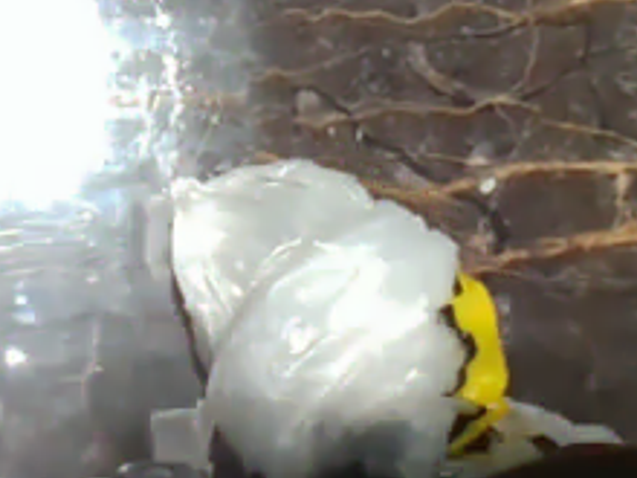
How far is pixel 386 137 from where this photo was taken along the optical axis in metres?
0.244

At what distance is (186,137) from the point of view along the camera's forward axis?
22.9 centimetres

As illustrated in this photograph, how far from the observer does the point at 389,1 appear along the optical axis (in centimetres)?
24.5

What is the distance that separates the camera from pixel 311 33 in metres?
0.239

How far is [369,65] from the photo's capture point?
0.797 feet

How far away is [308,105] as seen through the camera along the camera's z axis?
238 mm

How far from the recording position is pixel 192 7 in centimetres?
23.1
